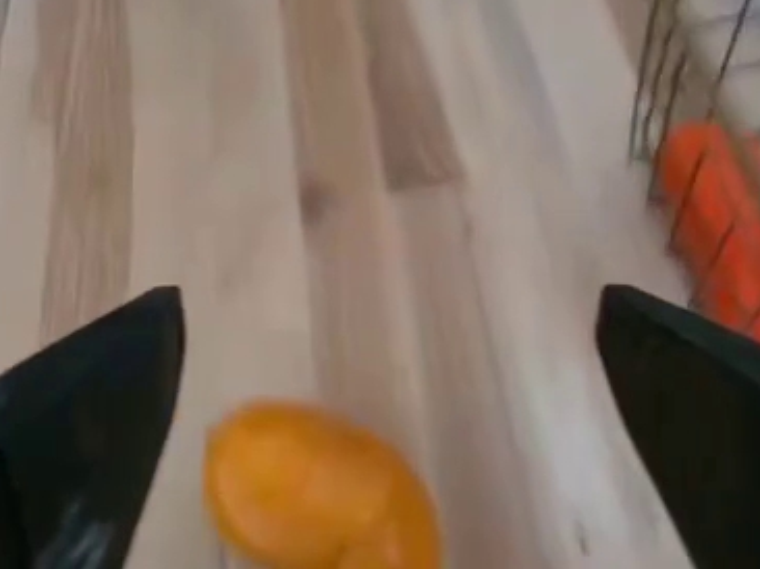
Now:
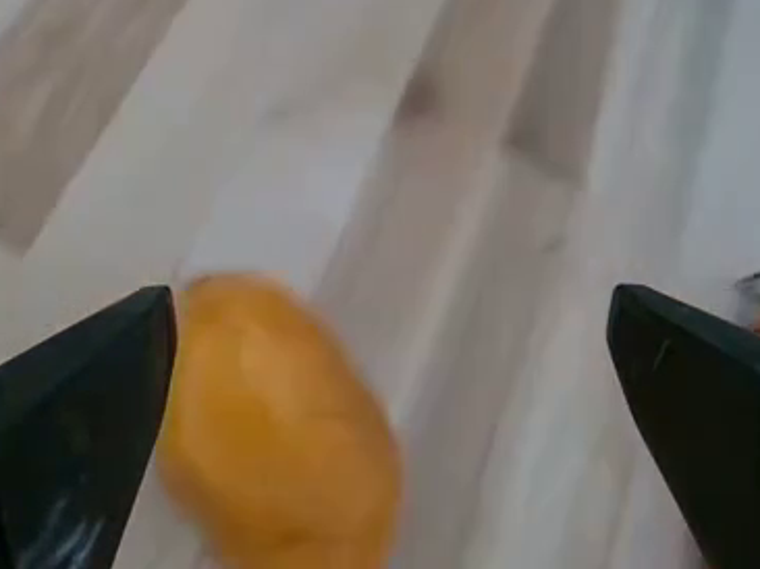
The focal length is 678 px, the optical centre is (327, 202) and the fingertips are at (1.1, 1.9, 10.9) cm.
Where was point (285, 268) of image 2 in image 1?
[270, 386]
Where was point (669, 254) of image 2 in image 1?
[560, 175]
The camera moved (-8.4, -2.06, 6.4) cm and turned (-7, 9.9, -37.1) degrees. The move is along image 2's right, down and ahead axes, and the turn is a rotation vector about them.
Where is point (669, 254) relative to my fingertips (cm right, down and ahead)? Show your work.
Same point in image 1: (560, 175)
Lens distortion: small
With the camera's turn undone = (560, 175) rotated by (7, -9.9, 37.1) degrees = (439, 205)
Disparity in x = 439 - 669 = -230 px
Pixels from centre = 439 - 327 = 112 px
Depth = (focal length * move right - pixels from centre * move ahead) / disparity = (678 * (-8.4) - 112 * 6.4) / (-230) = (-5695.2 - 716.8) / (-230) = -6412 / (-230) = 27.9 cm
Right of the camera = (x - centre x) * depth / focal length = (669 - 327) * 27.9 / 678 = 14.1 cm
Down from the camera = (y - centre y) * depth / focal length = (254 - 202) * 27.9 / 678 = 2.1 cm
From the fingertips = (right, down, depth) - fingertips = (14.1, 2.1, 27.9) - (1.1, 1.9, 10.9) = (13.0, 0.2, 17.0) cm
Would closing now pinch that exact spot? no
